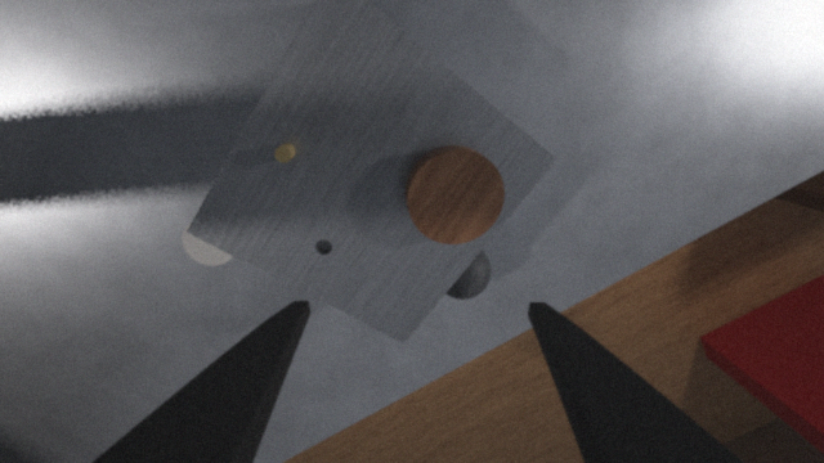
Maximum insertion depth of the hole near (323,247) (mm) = 7
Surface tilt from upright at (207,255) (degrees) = 90
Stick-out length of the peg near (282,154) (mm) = 10
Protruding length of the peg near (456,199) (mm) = 14
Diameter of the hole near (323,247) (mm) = 9
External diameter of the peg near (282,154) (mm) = 8
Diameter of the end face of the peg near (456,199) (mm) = 51
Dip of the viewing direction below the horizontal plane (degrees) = 67
